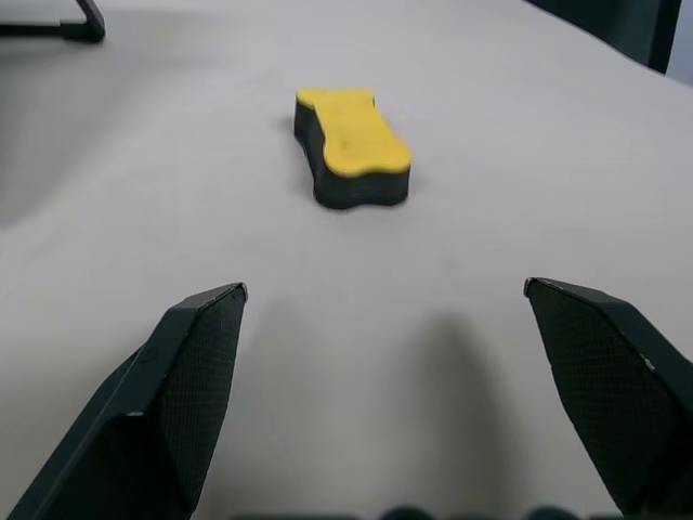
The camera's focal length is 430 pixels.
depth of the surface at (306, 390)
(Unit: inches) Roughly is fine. 4 in, roughly.
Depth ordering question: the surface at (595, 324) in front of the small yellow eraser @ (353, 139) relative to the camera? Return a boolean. True
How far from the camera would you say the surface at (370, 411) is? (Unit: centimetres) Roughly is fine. The camera is 10 cm from the surface at (370, 411).
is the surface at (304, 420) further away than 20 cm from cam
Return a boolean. False
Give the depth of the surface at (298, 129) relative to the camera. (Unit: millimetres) Maybe 189 mm.
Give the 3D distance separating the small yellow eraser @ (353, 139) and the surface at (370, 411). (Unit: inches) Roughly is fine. Somewhere around 4 in.
